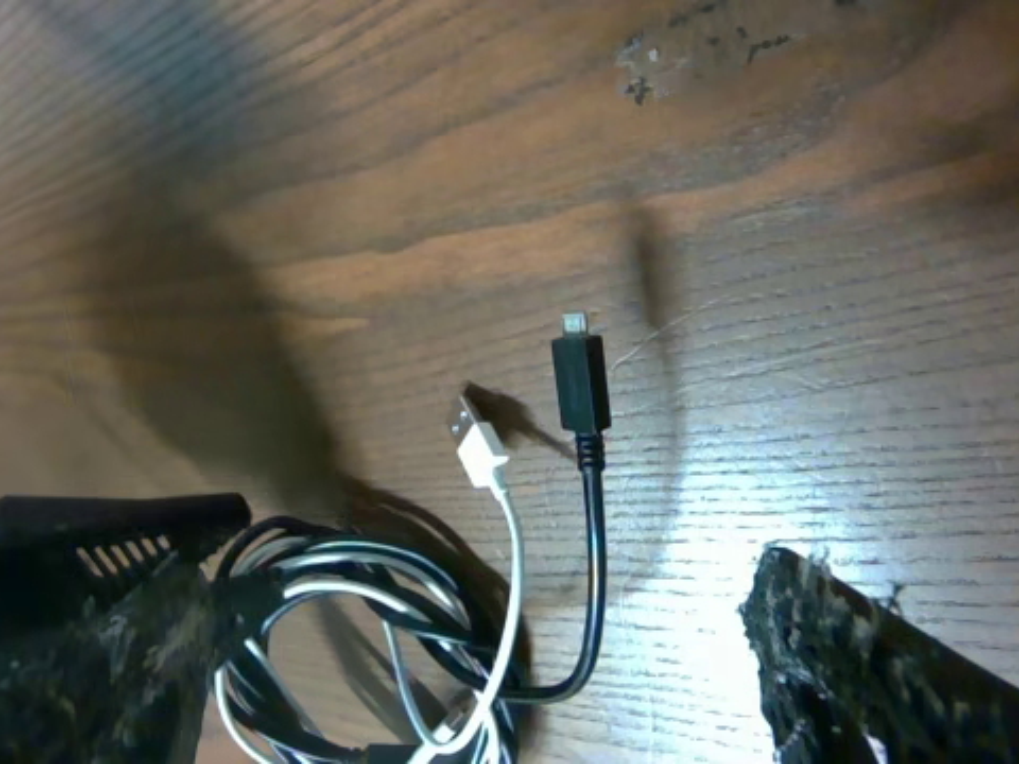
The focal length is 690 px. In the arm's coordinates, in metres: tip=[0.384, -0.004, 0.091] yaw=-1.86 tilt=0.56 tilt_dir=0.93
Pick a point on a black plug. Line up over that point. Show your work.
Black plug: pixel (578, 383)
Spot straight below the gripper: (663, 433)
Error right in the image ≈ -0.008 m
Error up in the image ≈ 0.021 m
Image right, in the arm's axes = (cos(yaw), sin(yaw)) = (cos(-1.86), sin(-1.86)) = (-0.285, -0.958)
Image up, in the arm's axes = (-sin(yaw), cos(yaw)) = (0.958, -0.285)
Move = error right × image right + error up × image up = -0.008 × (-0.285, -0.958) + 0.021 × (0.958, -0.285) = (0.022, 0.002) m
New position = tip + move = (0.384, -0.004) + (0.022, 0.002) = (0.406, -0.002) m
Distance to move = √(0.022² + 0.002²) = 0.022 m
Lined up before moving (within 0.02 m)? 0.022 ≥ 0.02, so no
